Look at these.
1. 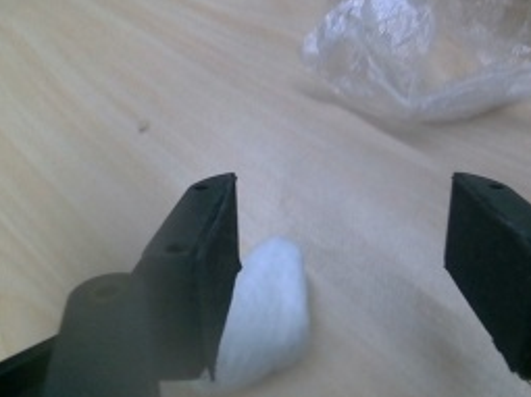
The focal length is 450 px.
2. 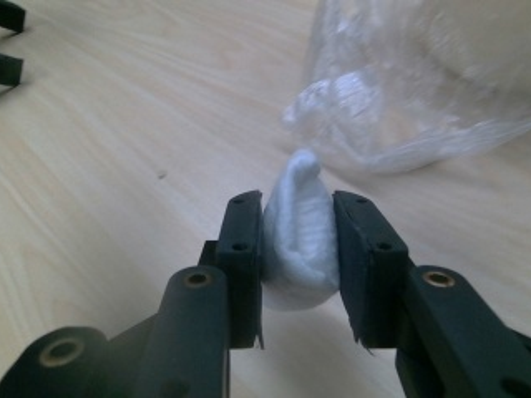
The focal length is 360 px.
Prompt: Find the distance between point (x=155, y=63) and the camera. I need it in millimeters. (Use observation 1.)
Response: 217

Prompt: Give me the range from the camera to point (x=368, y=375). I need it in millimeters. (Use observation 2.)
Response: 130

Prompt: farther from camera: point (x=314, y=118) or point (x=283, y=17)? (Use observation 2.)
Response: point (x=283, y=17)

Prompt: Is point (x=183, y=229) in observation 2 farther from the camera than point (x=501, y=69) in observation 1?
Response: yep

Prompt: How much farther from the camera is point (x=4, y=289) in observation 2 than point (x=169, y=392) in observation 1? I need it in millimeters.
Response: 45

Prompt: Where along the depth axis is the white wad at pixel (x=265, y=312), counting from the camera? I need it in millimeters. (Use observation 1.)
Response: 127

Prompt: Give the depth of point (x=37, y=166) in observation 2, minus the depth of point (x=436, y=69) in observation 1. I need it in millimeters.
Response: 57

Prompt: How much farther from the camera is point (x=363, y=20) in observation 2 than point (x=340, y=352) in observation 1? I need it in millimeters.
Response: 75

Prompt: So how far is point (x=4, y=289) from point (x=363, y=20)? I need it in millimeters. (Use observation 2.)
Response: 243

